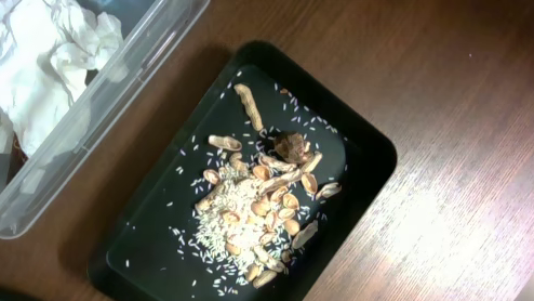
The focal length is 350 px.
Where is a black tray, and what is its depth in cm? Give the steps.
Position in the image: (139, 271)
Endpoints: (164, 152), (324, 267)
Apparent size = √((324 − 164)² + (267 − 152)²) = 197 px
Physical size ≈ 19.6 cm
Depth = focal length × physical size / apparent size = 350 × 19.6 / 197 = 34.8 cm
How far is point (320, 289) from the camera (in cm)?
37.6
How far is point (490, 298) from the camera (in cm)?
39.4
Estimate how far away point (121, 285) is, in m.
0.349
